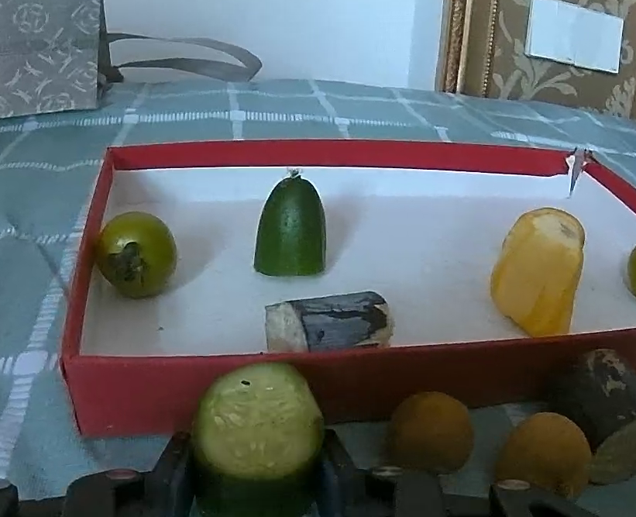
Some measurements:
<question>Let me know the depth of the spot at (487, 247). (in millimetres) Answer in JSON.</question>
<answer>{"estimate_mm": 312}</answer>
<question>The spot at (156, 164) to the spot at (8, 250), how far (millimetres)? Answer in JSON.</question>
<answer>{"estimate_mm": 97}</answer>
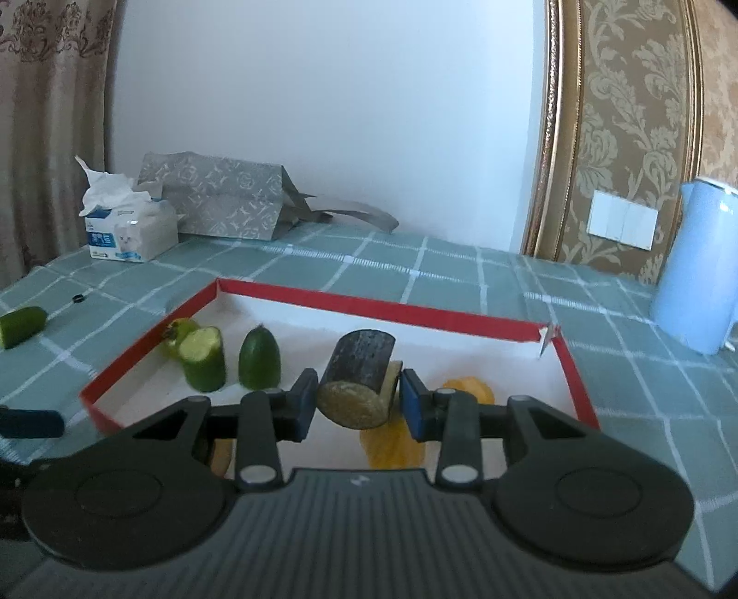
<question>Let me know the depth of the spot at (605, 275). (in millimetres) Answer in JSON.</question>
<answer>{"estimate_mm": 503}</answer>
<question>The spot at (260, 125) to the spot at (549, 62), how far (millimetres)? Answer in JSON.</question>
<answer>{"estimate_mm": 659}</answer>
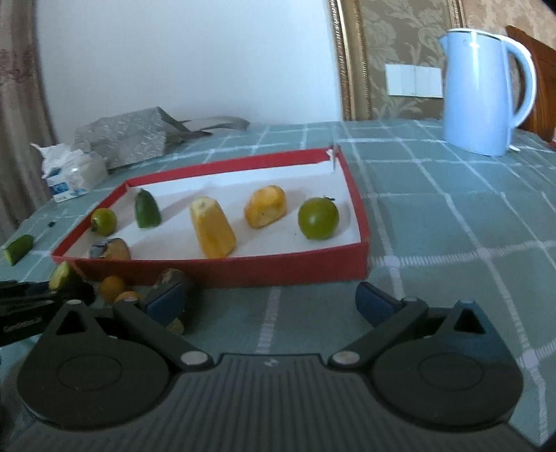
<question>Let me know the depth of the spot at (145, 250). (in millimetres) Answer in JSON.</question>
<answer>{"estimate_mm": 249}</answer>
<question>The spot at (306, 301) to the spot at (416, 226), how far (millimetres)? Answer in JSON.</question>
<answer>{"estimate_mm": 132}</answer>
